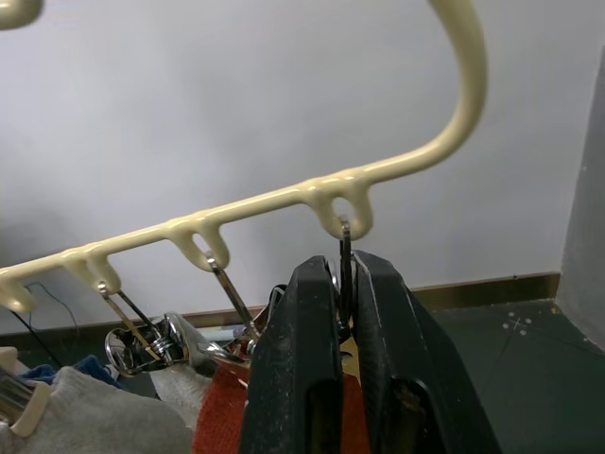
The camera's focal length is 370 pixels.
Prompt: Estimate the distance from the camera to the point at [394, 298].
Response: Roughly 7.5 centimetres from the viewpoint.

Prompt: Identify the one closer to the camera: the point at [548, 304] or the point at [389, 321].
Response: That would be the point at [389, 321].

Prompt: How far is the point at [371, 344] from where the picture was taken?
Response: The point at [371, 344] sits about 7.1 centimetres away.

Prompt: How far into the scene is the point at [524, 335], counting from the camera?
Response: Around 87.9 centimetres.

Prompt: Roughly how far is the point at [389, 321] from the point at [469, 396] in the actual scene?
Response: Straight line: 1.8 centimetres.

